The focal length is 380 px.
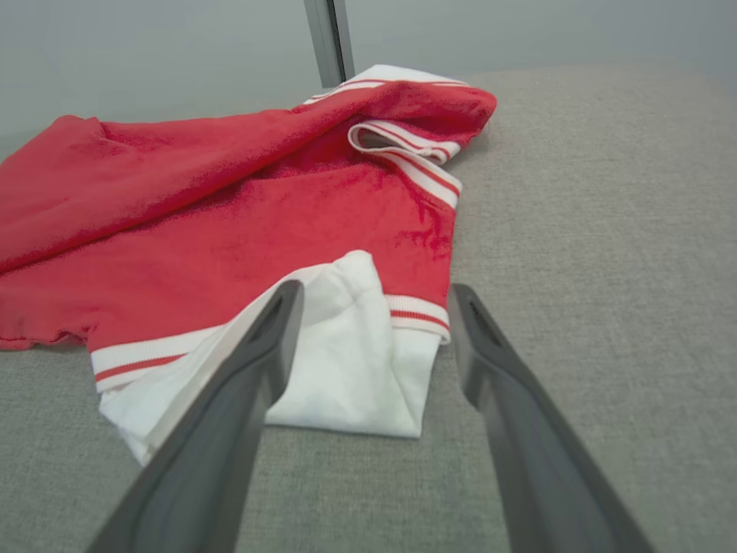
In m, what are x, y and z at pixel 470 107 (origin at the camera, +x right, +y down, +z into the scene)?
(0.064, -0.106, 0.231)

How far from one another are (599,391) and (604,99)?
0.266 metres

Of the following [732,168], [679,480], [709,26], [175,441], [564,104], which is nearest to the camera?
[175,441]

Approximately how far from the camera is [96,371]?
158 millimetres

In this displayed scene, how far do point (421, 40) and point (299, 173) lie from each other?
0.521 m

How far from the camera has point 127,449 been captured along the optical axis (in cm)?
14.4

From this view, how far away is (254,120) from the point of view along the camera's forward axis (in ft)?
0.979

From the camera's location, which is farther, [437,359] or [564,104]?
[564,104]

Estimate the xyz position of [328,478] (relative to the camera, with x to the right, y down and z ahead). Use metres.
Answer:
(-0.013, 0.068, 0.127)

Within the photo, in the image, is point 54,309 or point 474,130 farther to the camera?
point 474,130

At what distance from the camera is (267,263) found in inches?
7.55

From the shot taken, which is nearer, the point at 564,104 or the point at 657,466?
the point at 657,466

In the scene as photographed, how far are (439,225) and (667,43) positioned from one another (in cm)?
68.4

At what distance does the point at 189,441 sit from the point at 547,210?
19.8cm

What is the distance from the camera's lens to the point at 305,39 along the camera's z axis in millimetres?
630

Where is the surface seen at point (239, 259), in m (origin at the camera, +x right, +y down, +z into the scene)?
(-0.067, -0.009, 0.197)

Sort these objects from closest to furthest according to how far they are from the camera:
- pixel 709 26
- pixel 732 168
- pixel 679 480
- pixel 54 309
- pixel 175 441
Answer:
pixel 175 441 < pixel 679 480 < pixel 54 309 < pixel 732 168 < pixel 709 26

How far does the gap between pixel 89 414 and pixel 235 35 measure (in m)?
0.682

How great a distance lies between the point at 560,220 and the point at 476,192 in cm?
4.9

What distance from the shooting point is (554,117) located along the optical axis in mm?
274

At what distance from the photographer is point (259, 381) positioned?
0.077 meters

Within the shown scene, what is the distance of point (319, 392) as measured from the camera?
13.9 cm

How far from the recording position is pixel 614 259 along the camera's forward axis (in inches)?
6.81
